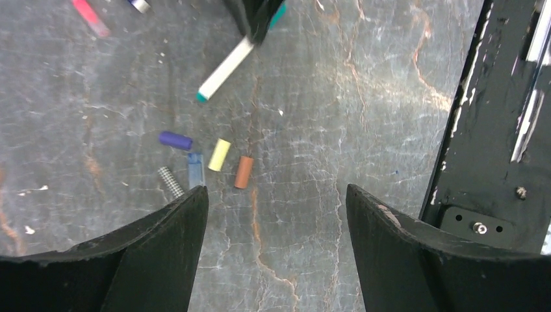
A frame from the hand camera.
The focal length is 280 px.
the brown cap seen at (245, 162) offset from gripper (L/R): 3.0 cm left.
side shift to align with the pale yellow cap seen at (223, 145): 5.3 cm left.
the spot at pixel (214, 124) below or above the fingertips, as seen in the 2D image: Above.
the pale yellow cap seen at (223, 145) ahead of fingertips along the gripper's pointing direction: 10.3 cm.
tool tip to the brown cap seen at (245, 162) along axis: 8.9 cm.
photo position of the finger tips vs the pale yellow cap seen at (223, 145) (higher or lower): Lower.
